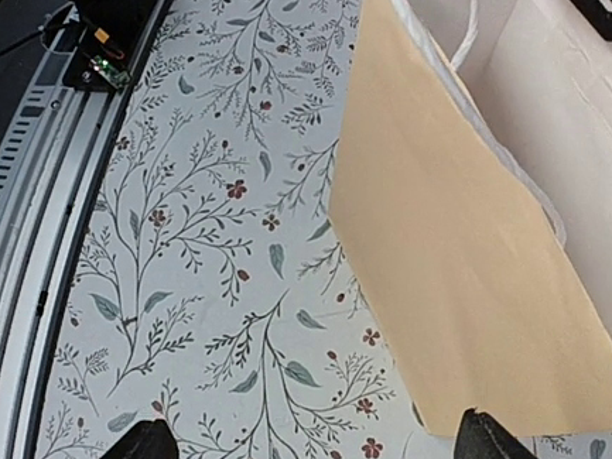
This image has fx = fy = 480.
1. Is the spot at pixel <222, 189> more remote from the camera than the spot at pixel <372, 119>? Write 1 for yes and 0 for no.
1
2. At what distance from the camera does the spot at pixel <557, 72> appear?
239 millimeters
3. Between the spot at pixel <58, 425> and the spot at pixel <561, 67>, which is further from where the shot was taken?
the spot at pixel <58, 425>
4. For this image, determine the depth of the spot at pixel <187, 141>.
456 millimeters
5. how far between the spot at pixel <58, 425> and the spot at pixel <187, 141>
290 millimeters
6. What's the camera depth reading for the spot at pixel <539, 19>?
238 millimeters
